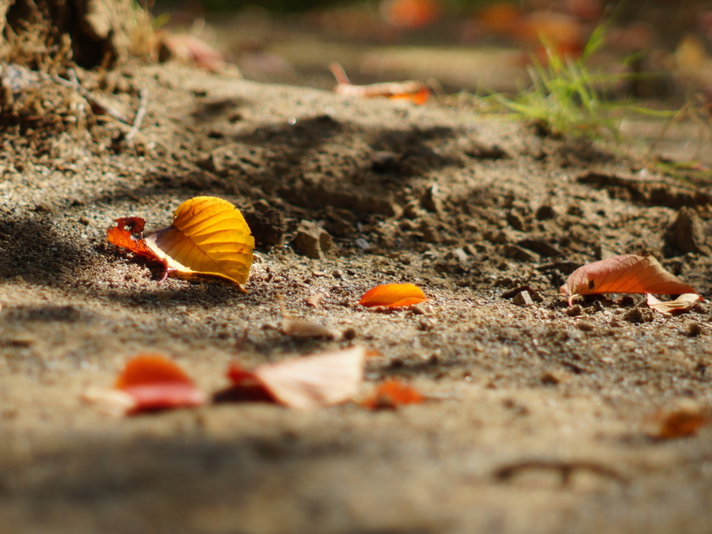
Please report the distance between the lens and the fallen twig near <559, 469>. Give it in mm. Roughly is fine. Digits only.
382
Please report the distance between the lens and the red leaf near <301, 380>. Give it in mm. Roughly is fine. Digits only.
419
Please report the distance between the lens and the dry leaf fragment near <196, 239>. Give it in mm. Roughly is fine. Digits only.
534
